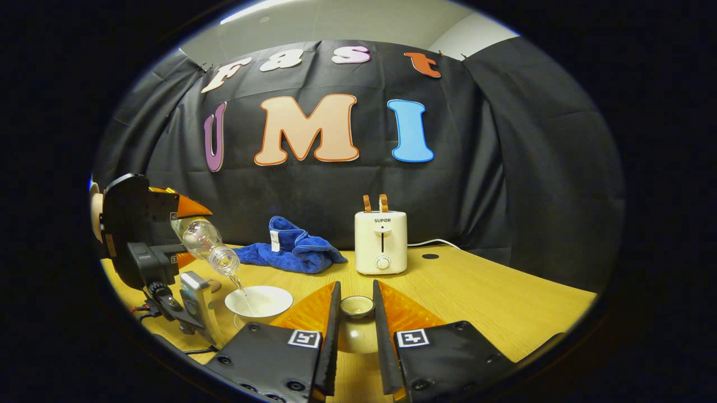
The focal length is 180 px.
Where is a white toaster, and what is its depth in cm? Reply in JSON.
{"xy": [379, 227], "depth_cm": 41.1}
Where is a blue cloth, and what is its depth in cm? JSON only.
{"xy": [307, 253], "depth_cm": 42.3}
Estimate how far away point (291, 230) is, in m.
0.512
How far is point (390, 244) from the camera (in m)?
0.410
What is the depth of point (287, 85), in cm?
58.5
